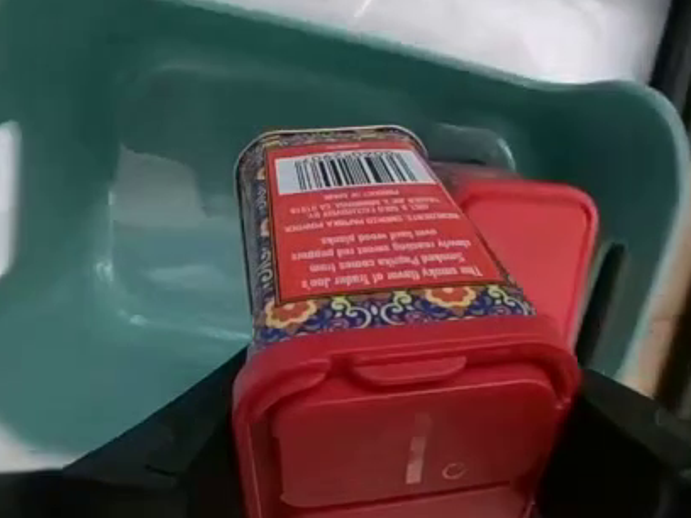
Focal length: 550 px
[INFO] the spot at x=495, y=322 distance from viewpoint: 73 mm.
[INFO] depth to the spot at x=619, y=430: 68 mm.
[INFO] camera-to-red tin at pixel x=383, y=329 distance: 71 mm.
